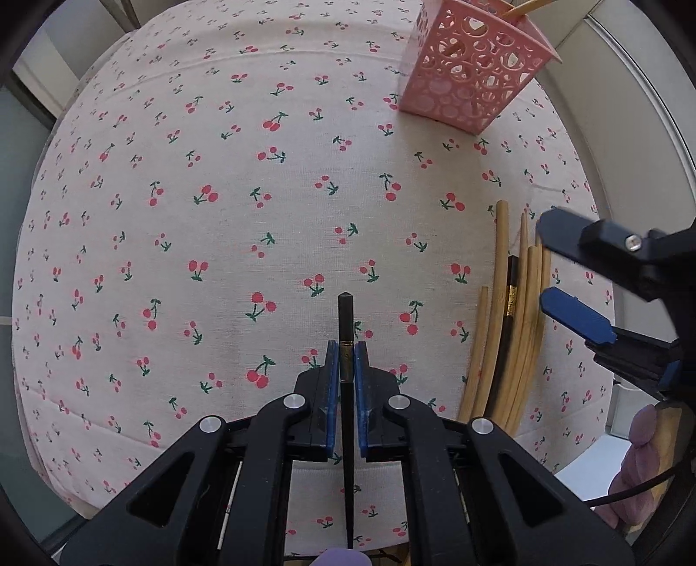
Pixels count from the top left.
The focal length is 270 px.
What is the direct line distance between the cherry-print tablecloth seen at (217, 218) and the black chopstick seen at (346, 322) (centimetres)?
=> Approx. 9.3 cm.
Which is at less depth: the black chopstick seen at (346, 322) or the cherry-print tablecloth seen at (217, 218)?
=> The black chopstick.
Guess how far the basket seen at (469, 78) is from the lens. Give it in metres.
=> Approx. 0.111 m.
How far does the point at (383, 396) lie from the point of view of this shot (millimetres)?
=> Approx. 72 mm.
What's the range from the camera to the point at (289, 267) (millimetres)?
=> Approx. 139 mm.
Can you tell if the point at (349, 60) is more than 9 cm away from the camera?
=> Yes.
